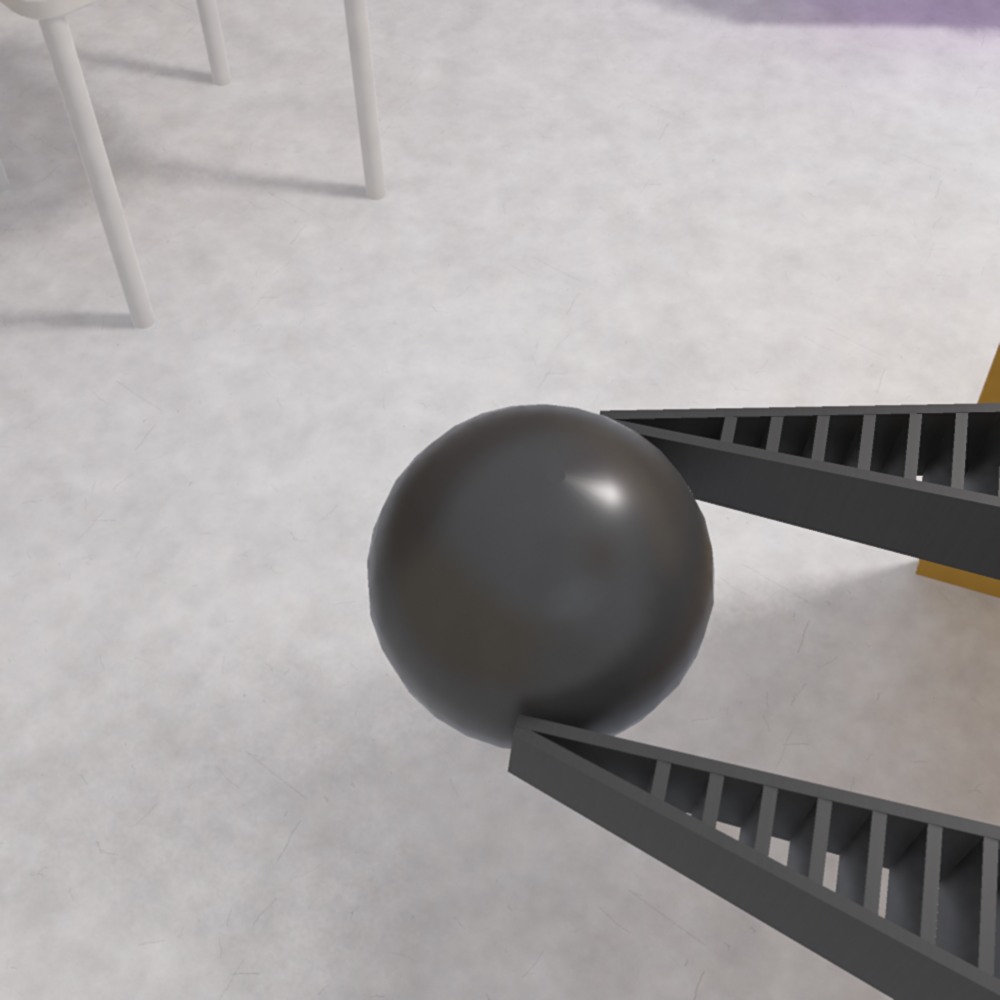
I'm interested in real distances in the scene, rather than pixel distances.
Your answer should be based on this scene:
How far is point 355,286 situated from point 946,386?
75.3cm

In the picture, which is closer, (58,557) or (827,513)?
(827,513)

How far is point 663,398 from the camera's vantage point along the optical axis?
1612 millimetres

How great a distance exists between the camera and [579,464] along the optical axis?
23.4 cm

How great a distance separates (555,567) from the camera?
8.88 inches

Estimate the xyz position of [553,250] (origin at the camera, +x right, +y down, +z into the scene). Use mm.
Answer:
(71, -333, 1788)

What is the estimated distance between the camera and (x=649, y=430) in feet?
0.89

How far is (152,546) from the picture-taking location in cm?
148.3

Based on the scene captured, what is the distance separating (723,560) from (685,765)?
124.6 centimetres

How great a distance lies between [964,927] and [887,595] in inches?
49.15

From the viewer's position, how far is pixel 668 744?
1315 millimetres

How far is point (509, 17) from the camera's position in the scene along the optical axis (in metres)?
2.15

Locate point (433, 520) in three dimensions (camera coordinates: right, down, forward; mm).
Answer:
(-12, 4, 234)

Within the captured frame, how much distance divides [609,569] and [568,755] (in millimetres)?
33

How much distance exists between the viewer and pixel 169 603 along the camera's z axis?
4.704 feet

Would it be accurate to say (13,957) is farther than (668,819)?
Yes

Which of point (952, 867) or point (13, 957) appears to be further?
point (13, 957)
